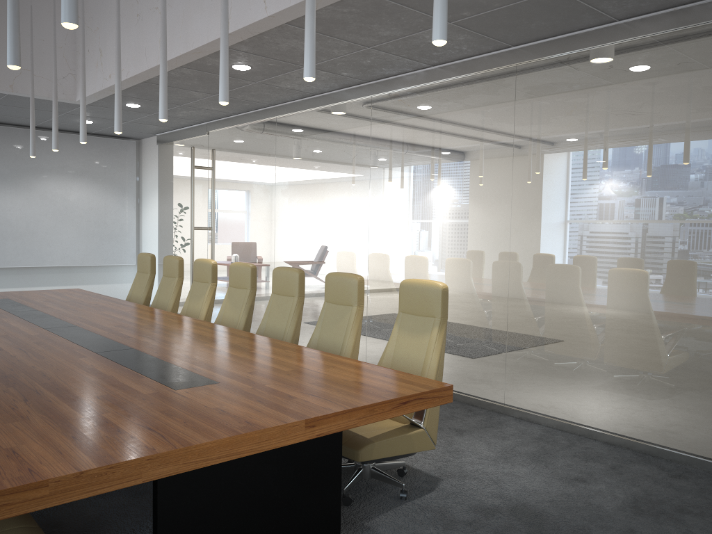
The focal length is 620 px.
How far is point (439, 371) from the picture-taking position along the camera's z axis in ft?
14.1

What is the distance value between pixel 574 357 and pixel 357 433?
2.44 m

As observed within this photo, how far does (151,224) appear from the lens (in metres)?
12.2

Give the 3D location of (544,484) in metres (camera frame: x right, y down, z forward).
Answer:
(1.32, 1.53, 4.34)

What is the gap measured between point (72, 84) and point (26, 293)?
306 centimetres

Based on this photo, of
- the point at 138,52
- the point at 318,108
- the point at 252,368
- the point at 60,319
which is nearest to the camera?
the point at 252,368

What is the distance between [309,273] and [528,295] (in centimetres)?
337

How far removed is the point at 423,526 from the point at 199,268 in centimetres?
412

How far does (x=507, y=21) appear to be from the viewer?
510cm

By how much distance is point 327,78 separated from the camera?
7.12 m

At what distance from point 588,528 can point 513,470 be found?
2.98 feet

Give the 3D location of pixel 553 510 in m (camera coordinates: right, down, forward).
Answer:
(1.26, 1.55, 3.93)

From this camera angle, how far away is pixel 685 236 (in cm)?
472

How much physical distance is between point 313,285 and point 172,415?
17.9 feet

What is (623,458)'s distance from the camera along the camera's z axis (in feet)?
16.0

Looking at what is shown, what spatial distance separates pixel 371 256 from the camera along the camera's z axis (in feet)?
24.2

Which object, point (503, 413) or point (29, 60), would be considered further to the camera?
point (29, 60)

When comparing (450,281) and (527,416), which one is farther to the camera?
(450,281)

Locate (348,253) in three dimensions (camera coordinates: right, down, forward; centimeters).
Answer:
(-9, -17, 768)

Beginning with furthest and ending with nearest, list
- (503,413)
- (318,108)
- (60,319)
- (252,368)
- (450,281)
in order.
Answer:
(318,108), (450,281), (503,413), (60,319), (252,368)

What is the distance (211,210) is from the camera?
1029 centimetres

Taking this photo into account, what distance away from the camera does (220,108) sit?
9083 millimetres

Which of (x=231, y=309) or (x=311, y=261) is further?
(x=311, y=261)
